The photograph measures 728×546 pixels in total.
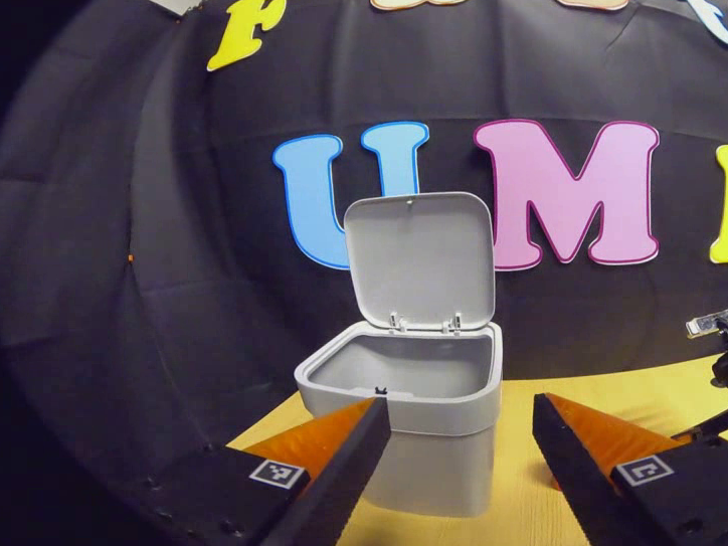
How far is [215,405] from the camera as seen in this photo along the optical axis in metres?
0.870

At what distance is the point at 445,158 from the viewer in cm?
53.8

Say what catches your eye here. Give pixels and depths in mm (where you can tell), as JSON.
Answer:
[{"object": "garbage bin", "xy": [410, 411], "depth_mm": 251}, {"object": "desktop", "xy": [523, 532]}]

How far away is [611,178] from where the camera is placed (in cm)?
41.9

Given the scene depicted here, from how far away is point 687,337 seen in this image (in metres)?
0.451

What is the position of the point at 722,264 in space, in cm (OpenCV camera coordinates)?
(74.1, 0.1, 35.8)

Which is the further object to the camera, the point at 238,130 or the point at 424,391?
the point at 238,130

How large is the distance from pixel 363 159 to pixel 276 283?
1.303 ft

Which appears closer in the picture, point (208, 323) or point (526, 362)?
point (526, 362)

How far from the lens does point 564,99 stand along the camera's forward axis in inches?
16.09

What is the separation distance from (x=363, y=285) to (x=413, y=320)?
9.2 centimetres

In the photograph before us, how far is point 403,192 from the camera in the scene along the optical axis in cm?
58.3

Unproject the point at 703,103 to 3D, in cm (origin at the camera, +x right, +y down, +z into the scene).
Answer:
(61.4, -37.7, 26.0)

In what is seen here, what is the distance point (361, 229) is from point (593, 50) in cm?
57.5

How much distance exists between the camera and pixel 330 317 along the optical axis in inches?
29.96

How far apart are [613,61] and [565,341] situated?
26.69 inches

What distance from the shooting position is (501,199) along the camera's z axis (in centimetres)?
51.9

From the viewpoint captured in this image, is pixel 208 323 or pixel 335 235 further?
pixel 208 323
